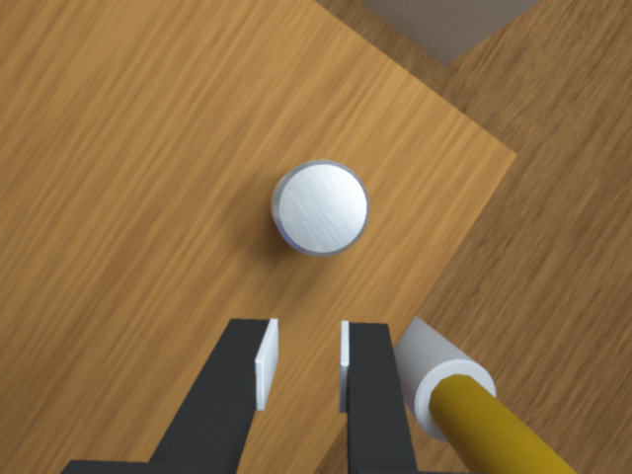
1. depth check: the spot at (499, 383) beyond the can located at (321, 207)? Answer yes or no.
yes
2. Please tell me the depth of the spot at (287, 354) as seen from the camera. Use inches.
18.5
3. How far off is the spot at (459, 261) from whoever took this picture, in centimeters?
121.5
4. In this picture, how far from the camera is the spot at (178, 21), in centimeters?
42.9
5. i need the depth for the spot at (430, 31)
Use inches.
41.5
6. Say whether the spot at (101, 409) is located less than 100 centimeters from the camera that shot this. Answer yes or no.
yes
